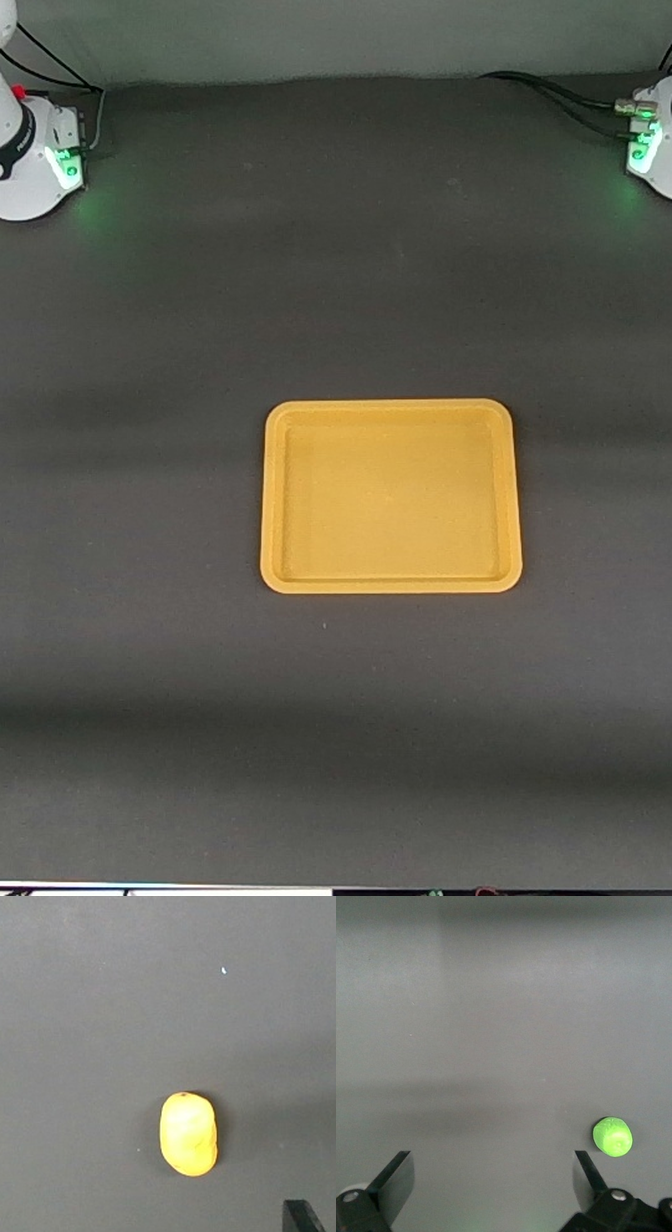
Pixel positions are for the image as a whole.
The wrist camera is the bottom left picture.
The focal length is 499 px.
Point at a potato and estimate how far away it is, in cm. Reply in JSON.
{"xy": [189, 1133], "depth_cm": 51.1}
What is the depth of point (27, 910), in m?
0.517
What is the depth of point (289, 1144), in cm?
55.7
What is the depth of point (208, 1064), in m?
0.543
